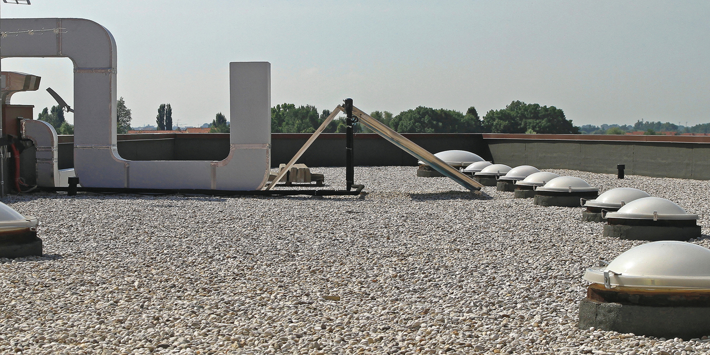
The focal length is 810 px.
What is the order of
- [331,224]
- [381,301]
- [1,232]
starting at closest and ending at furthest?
[381,301] < [1,232] < [331,224]

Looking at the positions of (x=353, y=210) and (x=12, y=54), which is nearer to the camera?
(x=353, y=210)

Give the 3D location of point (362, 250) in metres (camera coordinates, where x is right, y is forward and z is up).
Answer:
(0.10, 10.33, -0.93)

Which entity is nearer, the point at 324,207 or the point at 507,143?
the point at 324,207

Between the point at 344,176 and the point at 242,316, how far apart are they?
19.5 m

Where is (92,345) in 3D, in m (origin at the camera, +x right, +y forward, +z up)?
(-1.91, 5.75, -1.22)

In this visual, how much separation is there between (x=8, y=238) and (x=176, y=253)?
6.46 feet

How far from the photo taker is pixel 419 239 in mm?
11393

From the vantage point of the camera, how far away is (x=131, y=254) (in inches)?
382

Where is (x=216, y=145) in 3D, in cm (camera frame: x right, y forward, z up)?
(-559, 3227, 130)

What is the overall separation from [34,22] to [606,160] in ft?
62.5

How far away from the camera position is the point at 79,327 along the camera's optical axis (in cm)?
623

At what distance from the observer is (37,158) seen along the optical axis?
18.2 metres

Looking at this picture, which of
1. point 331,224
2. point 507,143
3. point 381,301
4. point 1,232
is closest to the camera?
point 381,301

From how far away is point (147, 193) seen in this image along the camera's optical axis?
17.9 m

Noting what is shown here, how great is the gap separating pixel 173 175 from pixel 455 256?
32.5 feet

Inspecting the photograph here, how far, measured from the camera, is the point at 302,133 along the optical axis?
112 ft

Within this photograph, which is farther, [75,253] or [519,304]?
[75,253]

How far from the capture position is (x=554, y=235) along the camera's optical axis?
12.2m

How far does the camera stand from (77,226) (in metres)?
12.3

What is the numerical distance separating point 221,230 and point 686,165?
18069 mm

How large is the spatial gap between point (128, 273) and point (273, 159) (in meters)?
23.8

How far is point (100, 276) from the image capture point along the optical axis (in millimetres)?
8266
